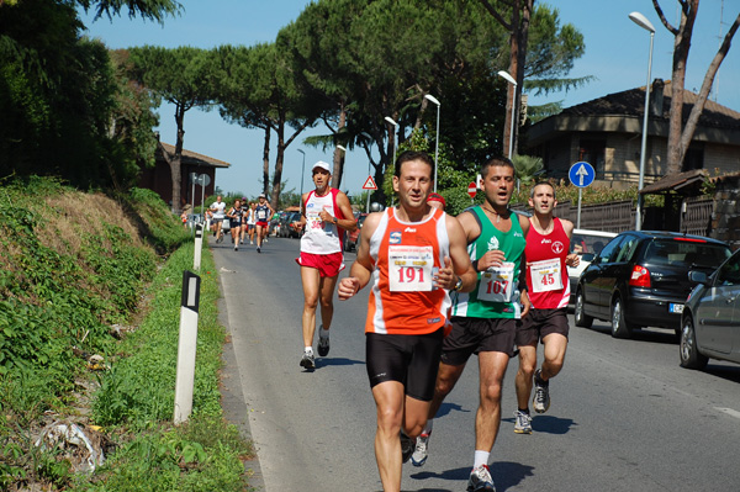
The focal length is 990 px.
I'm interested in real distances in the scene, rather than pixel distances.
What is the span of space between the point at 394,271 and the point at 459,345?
115cm

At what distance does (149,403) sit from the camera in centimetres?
678

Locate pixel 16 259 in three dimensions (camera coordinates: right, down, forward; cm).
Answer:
(-363, 14, 1016)

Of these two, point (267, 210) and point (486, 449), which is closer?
point (486, 449)

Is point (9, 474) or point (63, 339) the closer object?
point (9, 474)

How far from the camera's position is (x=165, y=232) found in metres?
34.2

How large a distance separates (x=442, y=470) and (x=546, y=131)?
44463mm

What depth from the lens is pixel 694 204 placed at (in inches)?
1000

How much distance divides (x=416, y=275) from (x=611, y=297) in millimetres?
11003

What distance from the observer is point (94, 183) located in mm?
24719

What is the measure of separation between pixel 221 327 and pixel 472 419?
188 inches

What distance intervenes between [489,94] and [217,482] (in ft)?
144

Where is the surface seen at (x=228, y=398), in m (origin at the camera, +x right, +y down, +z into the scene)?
(-1.14, 1.23, 7.97)

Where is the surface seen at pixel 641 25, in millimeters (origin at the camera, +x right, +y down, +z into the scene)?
(7120, -5780, 25906)

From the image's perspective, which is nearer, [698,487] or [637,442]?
[698,487]

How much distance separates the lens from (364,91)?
5259cm

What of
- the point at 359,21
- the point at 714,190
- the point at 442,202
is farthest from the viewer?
the point at 359,21

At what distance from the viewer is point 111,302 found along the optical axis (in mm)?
12344

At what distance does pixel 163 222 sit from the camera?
124ft

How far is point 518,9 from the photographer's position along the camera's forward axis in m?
34.6

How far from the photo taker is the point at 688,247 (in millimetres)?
14938

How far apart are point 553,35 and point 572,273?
101ft

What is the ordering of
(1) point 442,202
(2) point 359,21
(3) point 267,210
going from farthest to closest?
1. (2) point 359,21
2. (3) point 267,210
3. (1) point 442,202
